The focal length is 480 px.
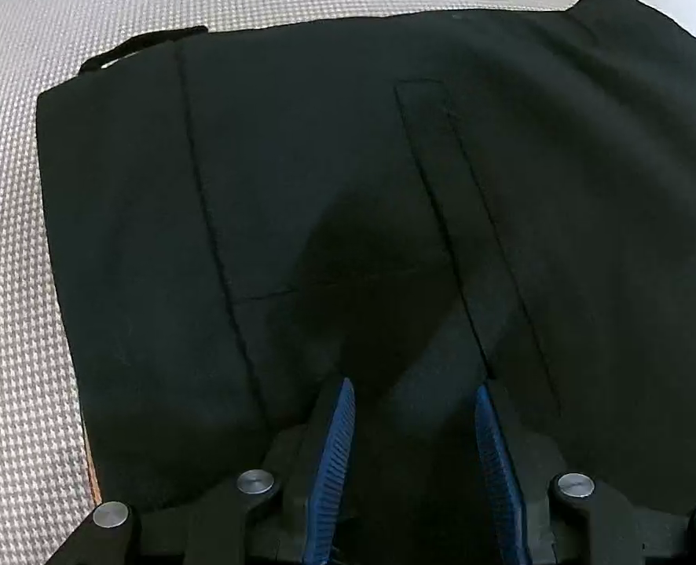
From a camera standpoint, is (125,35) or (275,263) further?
(125,35)

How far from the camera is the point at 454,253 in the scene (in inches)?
5.41

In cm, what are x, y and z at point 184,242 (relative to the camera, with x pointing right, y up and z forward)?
(-4.2, 1.0, 12.1)

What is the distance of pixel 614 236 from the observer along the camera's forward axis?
0.499 ft

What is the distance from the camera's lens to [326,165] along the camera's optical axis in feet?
0.450

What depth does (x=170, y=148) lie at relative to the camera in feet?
0.416

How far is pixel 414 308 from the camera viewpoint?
13.0cm

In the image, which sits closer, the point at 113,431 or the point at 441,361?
the point at 113,431

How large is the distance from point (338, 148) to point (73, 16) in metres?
0.160

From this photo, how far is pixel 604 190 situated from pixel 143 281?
0.155 meters

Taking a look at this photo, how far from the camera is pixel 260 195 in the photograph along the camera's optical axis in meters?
0.130

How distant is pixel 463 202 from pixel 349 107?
0.047m

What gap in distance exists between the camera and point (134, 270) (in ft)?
0.378

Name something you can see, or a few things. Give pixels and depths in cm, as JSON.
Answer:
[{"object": "pants", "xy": [327, 205], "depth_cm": 13.4}]

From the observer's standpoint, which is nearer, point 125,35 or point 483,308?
point 483,308

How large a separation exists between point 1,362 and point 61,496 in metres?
0.046

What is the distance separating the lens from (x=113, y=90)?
0.422ft

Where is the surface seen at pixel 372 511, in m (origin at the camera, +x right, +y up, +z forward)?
(0.005, -0.057, 0.111)
